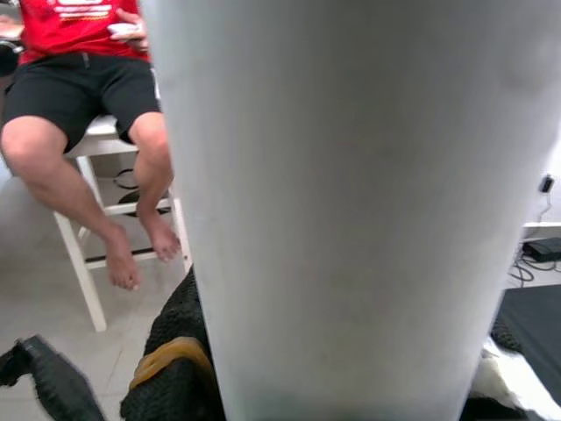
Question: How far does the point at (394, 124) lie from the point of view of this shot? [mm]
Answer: 42 millimetres.

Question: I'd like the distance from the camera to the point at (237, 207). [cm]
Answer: 4.9 centimetres.

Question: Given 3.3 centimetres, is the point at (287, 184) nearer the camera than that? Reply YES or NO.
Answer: NO.

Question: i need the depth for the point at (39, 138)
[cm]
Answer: 80.7 centimetres.

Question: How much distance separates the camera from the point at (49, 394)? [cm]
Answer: 15.5 centimetres.

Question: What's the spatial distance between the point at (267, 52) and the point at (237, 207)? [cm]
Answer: 2.0 centimetres.

